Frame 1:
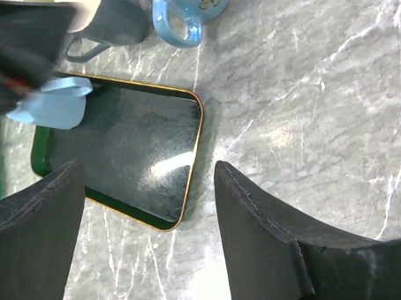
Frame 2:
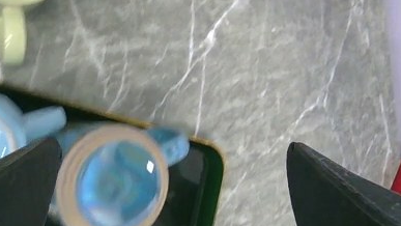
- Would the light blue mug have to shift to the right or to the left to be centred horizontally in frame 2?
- Right.
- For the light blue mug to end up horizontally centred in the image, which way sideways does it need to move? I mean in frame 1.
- Right.
